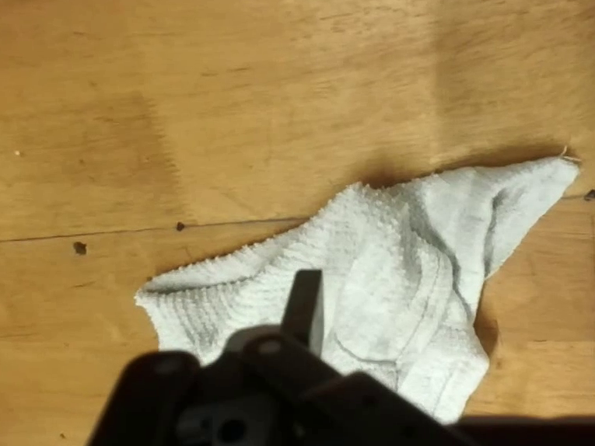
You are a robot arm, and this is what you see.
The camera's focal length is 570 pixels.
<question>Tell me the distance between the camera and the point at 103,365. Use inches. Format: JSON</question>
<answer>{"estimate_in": 16.0}</answer>
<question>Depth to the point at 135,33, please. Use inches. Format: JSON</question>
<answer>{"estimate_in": 11.3}</answer>
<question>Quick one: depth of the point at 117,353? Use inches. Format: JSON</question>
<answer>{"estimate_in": 15.6}</answer>
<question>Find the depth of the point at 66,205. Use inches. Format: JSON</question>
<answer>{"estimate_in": 14.0}</answer>
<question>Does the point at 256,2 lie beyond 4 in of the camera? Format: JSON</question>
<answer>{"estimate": true}</answer>
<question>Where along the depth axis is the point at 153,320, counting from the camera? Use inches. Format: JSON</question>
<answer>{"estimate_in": 13.6}</answer>
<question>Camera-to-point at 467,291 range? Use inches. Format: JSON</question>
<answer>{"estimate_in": 10.2}</answer>
